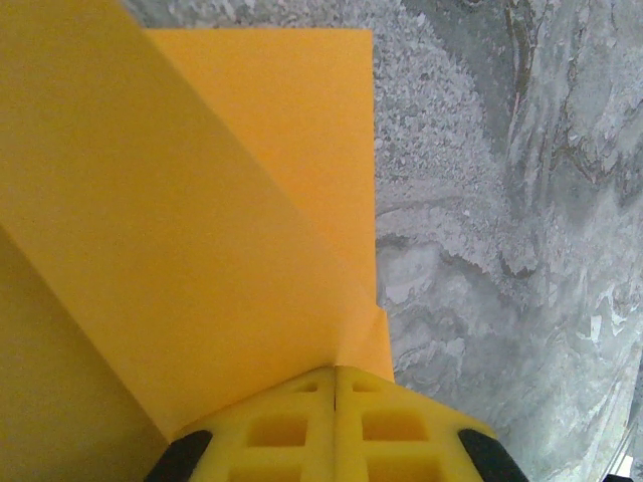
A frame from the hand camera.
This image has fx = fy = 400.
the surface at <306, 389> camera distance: 8 cm
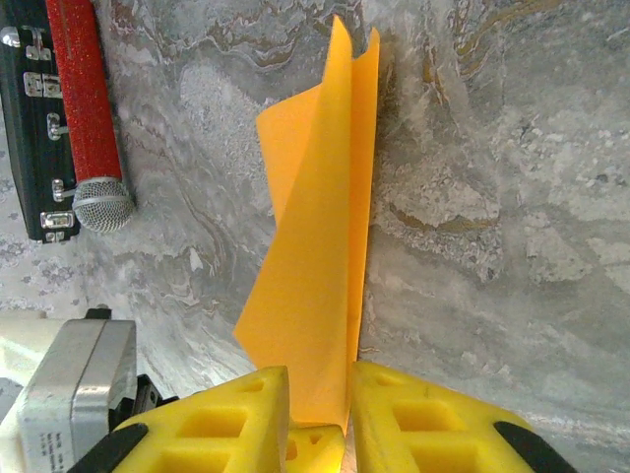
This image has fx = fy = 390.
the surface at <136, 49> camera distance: 31 cm
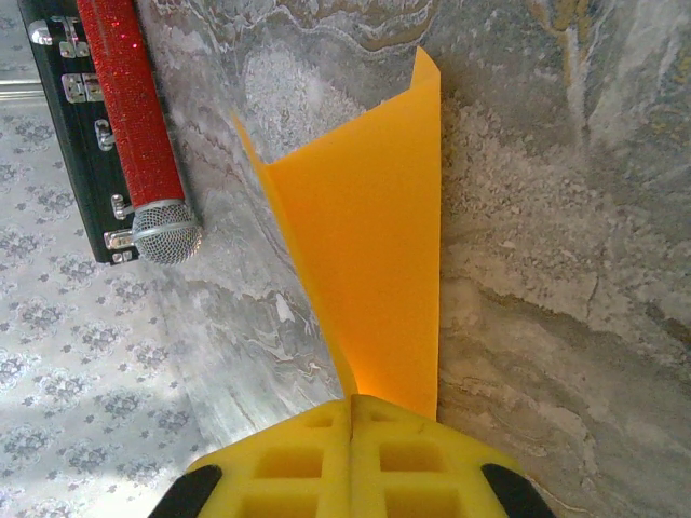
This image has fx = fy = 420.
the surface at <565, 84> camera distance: 8 cm
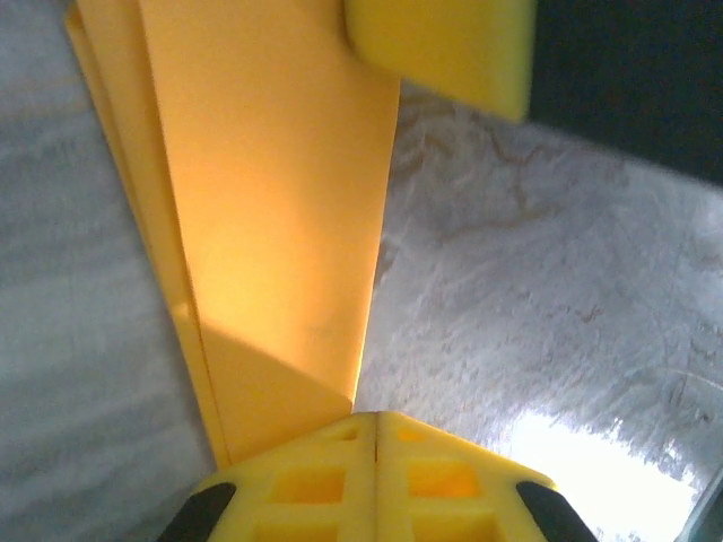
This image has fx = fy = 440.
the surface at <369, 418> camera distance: 9 cm
